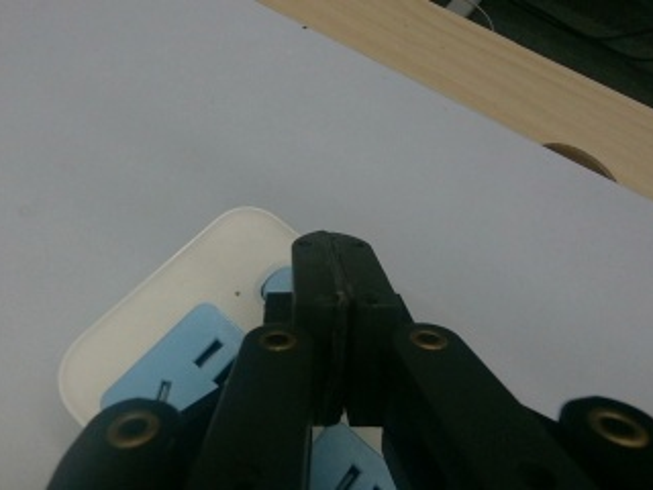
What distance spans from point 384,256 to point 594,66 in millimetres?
1016

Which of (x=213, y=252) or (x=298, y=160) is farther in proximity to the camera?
(x=298, y=160)

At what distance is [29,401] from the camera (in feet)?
0.373

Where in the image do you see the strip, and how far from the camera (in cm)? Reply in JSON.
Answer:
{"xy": [194, 307], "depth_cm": 10.3}

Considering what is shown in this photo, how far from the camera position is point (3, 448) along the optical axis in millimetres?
107

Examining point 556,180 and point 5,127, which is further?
point 556,180

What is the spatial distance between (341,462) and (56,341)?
0.090 metres

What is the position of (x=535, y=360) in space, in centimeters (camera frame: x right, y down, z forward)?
(6.7, 3.7, 14.9)

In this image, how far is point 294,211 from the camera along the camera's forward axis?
0.522ft

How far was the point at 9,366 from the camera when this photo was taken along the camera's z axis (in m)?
0.116

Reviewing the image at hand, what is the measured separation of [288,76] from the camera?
189 mm

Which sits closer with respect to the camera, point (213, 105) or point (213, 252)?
point (213, 252)

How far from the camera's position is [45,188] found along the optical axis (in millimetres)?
144

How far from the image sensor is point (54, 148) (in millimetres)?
152

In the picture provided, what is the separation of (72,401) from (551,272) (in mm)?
158

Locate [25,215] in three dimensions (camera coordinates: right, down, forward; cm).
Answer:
(-10.0, -1.0, 13.8)

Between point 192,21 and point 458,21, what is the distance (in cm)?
14.7

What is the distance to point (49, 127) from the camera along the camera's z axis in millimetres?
156
